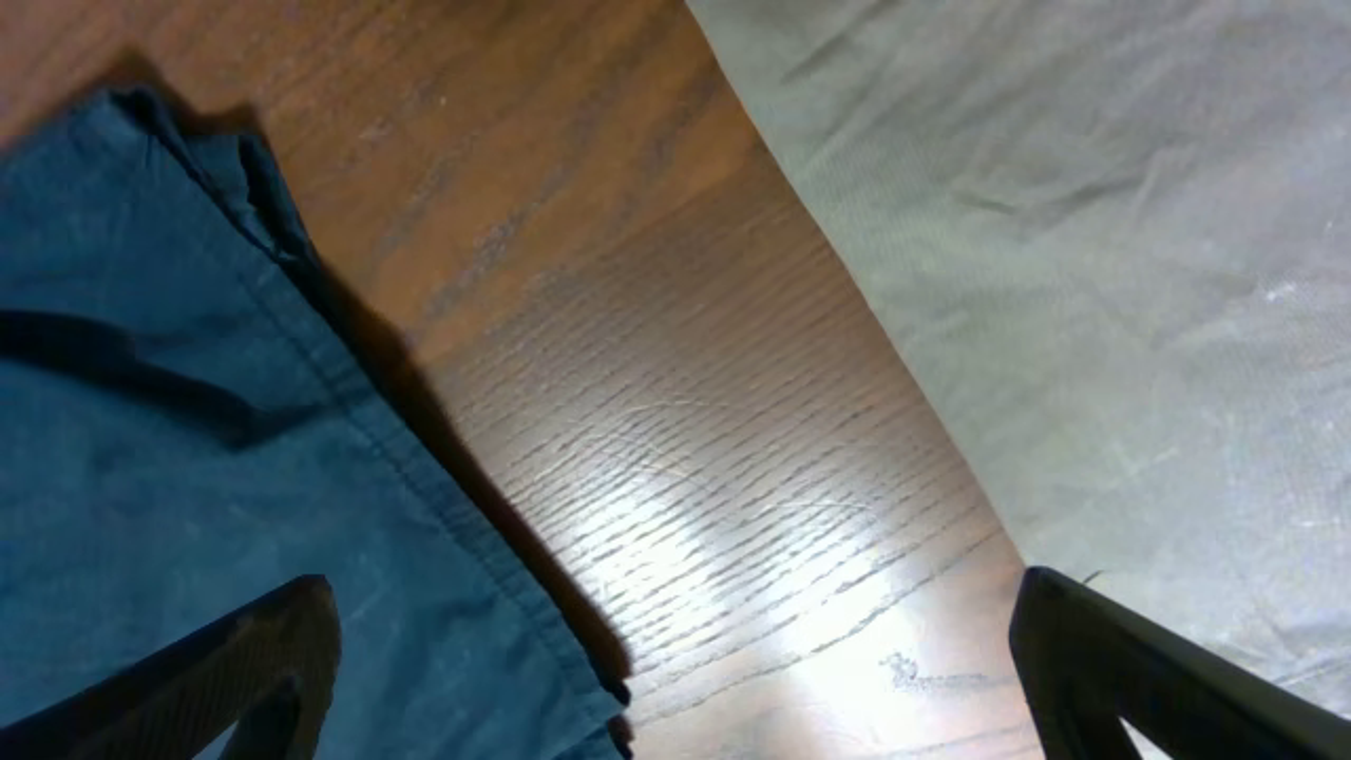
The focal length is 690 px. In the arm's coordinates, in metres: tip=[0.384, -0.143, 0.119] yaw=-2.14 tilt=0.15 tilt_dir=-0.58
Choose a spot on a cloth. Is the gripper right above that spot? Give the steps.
Cloth: pixel (218, 471)
Going straight down, the gripper lands at: (670, 376)
Gap right in the image ≈ -0.156 m
Gap up in the image ≈ -0.037 m
Image right, in the arm's axes = (cos(yaw), sin(yaw)) = (cos(-2.14), sin(-2.14)) = (-0.539, -0.842)
Image up, in the arm's axes = (-sin(yaw), cos(yaw)) = (0.842, -0.539)
Move = gap right × image right + gap up × image up = -0.156 × (-0.539, -0.842) + (-0.037) × (0.842, -0.539) = (0.053, 0.151) m
Target = tip + move = (0.384, -0.143) + (0.053, 0.151) = (0.437, 0.008) m
Length of the move = √(0.053² + 0.151²) = 0.160 m
Lined up (within 0.02 m)? 0.160 ≥ 0.02, so no
